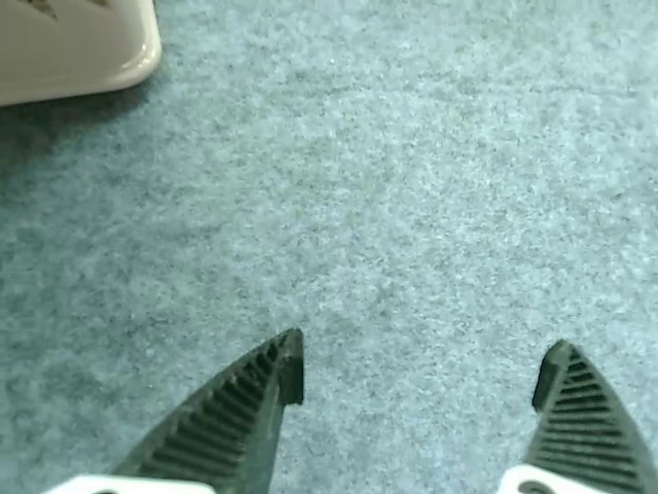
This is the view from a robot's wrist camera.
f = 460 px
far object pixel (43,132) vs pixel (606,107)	Pixel (606,107)
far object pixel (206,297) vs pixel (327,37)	Pixel (327,37)
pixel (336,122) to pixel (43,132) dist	4 in
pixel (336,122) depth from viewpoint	7 in
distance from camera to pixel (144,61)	7 in
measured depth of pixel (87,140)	7 in
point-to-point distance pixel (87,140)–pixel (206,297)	3 in
